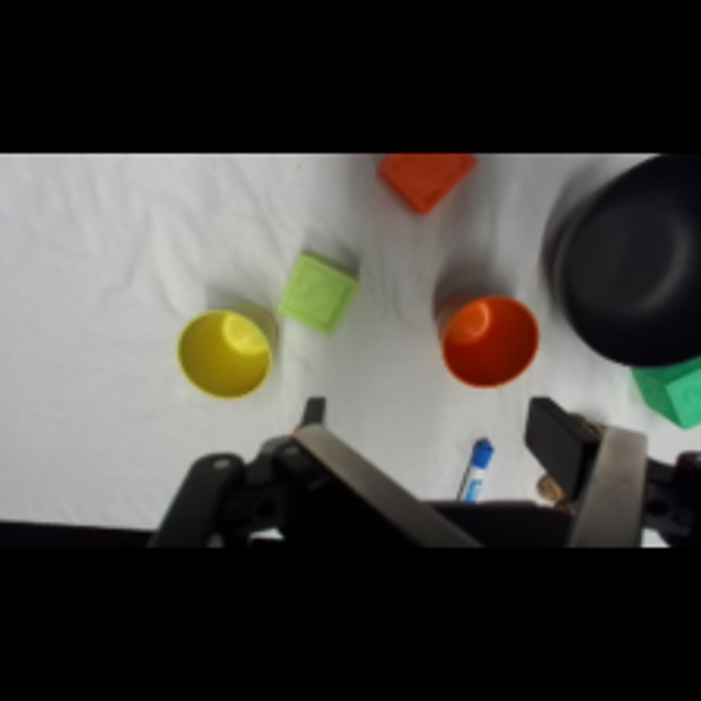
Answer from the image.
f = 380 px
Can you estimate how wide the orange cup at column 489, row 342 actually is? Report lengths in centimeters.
9.5 centimeters
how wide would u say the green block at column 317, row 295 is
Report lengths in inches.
2.0 inches
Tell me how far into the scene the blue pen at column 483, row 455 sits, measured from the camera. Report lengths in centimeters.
42.8 centimeters
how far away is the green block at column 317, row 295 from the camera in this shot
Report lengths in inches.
12.8 inches
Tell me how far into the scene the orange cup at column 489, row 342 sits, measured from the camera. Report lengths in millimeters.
377 millimeters
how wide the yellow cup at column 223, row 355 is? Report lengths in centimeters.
9.1 centimeters
